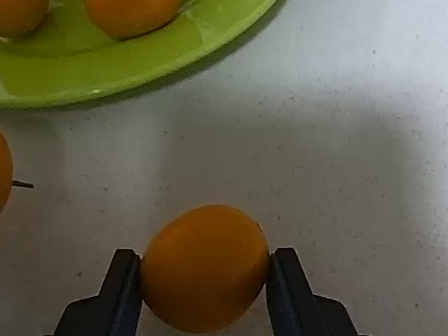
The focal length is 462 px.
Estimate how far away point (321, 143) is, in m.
0.17
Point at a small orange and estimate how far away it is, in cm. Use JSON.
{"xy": [203, 268], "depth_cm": 10.9}
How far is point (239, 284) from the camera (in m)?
0.11
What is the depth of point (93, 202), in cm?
16.0
